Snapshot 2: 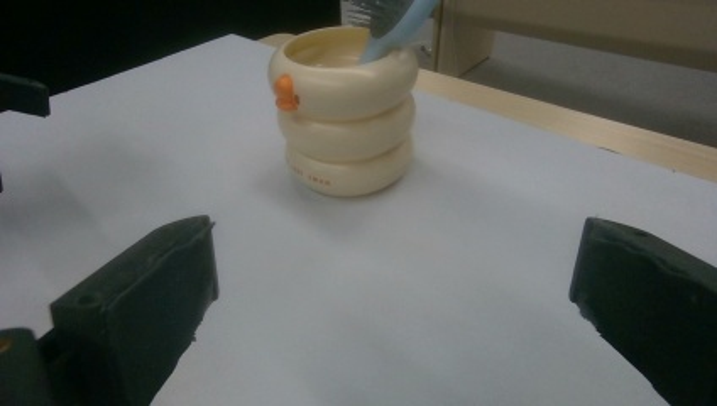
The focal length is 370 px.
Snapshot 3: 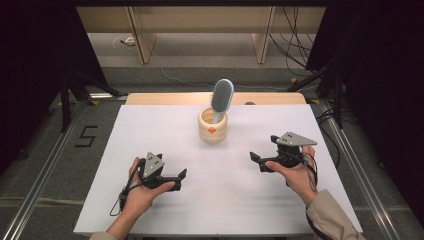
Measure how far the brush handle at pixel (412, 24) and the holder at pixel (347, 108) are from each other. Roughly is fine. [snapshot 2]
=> 0.06 m.
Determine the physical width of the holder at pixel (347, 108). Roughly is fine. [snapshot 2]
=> 0.09 m.
